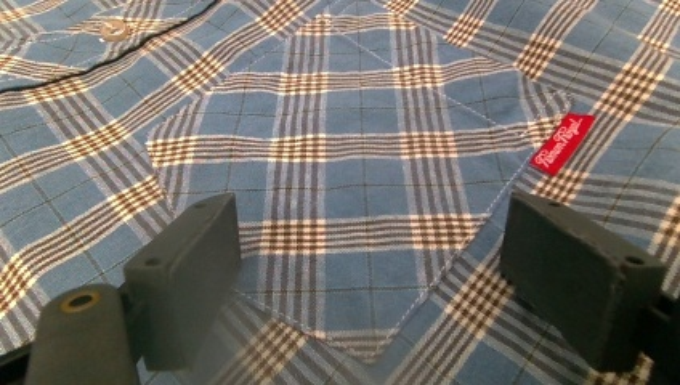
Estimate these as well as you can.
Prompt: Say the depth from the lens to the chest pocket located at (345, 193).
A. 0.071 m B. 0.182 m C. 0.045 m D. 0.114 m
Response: D

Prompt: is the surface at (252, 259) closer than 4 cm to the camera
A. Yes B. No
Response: B

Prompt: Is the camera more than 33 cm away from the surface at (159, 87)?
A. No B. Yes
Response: A

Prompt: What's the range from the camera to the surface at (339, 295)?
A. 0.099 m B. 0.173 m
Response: A

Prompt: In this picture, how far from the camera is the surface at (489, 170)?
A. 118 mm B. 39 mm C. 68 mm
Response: A

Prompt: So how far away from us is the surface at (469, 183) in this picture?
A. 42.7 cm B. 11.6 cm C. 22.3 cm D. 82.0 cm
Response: B

